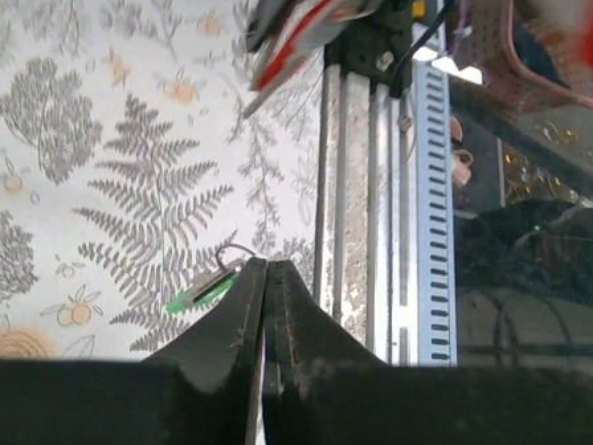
[request] I want to know how far the spot at pixel column 125, row 322 is from the camera. Answer in cm. Round it.
[reply] 29 cm.
[request] I want to know how far the spot at pixel column 28, row 311 is from the camera. Answer in cm. Round it.
[reply] 27 cm.
[request] I want to know how far the spot at pixel column 166, row 187 is from the camera. Answer in cm. Round it.
[reply] 32 cm.
[request] I want to know how far the spot at pixel column 576, row 265 is from the camera. Answer in cm. Round it.
[reply] 52 cm.
[request] I want to know how far the spot at pixel column 94, row 281 is from the camera. Answer in cm. Round it.
[reply] 29 cm.
